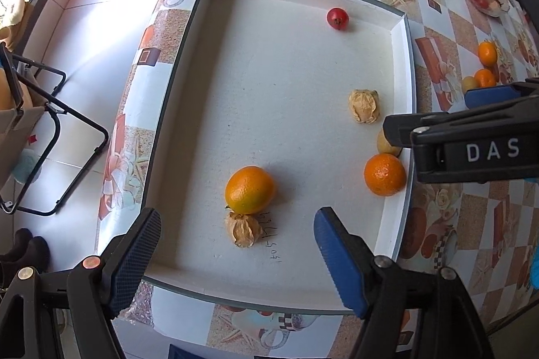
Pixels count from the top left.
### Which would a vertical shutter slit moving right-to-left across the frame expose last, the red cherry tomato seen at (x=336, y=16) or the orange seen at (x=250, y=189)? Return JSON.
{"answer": "the orange"}

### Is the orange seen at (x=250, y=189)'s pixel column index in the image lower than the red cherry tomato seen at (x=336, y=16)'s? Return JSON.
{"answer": "yes"}

